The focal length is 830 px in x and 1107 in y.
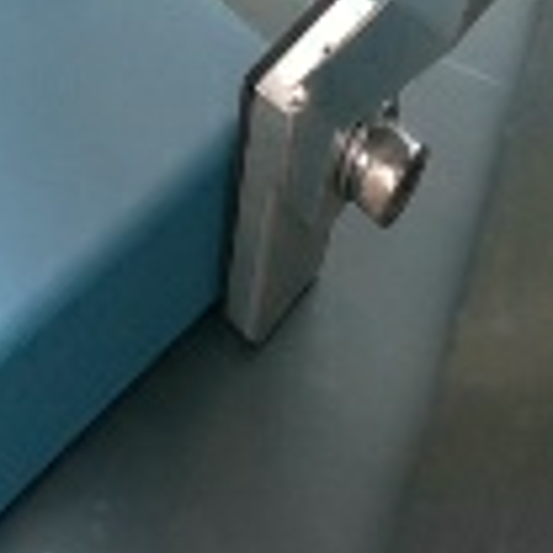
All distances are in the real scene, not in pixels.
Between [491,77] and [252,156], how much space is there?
7.1cm

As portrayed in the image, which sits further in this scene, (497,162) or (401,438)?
(497,162)

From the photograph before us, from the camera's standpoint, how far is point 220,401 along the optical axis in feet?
0.43

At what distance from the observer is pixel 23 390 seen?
114 millimetres

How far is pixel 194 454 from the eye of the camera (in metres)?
0.13

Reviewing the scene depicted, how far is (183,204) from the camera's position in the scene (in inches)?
4.91

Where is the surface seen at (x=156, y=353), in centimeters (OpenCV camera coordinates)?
(-1.9, 0.9, 13.3)

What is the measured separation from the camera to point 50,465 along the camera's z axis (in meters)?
0.12

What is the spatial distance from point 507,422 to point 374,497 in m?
0.02

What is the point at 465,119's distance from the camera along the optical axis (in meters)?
0.17

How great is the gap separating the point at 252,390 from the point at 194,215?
23 millimetres

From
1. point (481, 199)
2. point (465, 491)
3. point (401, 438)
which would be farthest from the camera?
point (481, 199)

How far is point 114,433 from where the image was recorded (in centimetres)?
12.7

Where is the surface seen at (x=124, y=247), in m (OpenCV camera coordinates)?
(-0.022, -0.003, 0.118)

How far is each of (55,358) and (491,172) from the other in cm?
8.8

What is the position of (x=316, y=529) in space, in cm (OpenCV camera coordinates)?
(0.6, 2.8, 12.5)

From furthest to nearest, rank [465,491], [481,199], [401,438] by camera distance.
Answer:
[481,199], [401,438], [465,491]

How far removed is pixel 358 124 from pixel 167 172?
1.13 inches

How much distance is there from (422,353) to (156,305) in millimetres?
44

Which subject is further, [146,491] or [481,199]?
[481,199]

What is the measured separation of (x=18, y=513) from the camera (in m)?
0.12

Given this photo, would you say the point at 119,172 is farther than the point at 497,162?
No

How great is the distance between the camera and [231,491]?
126 millimetres
